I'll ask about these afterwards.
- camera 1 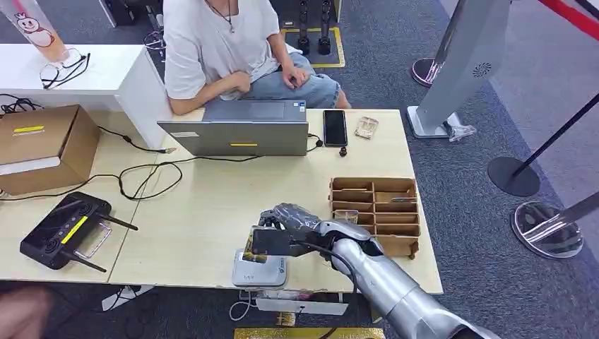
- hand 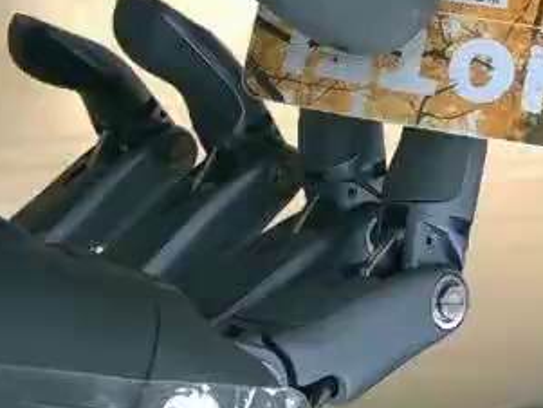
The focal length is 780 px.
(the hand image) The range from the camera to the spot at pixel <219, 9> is 10 inches.
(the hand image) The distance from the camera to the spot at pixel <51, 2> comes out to 10 inches.
